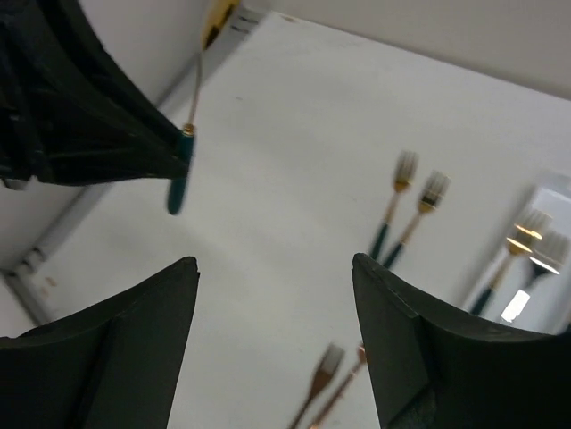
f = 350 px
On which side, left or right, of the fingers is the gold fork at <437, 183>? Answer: Right!
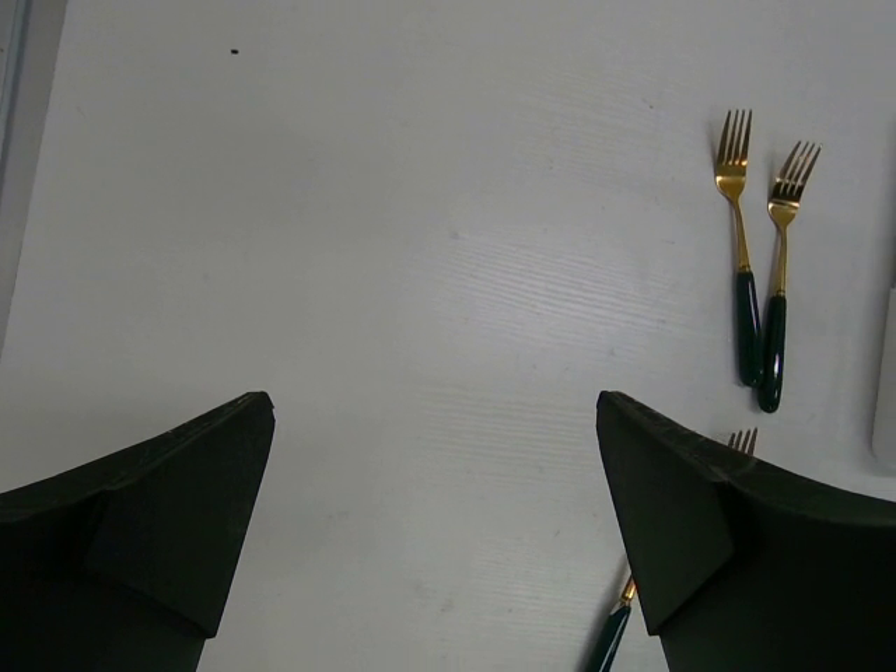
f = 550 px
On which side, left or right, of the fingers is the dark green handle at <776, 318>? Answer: Right!
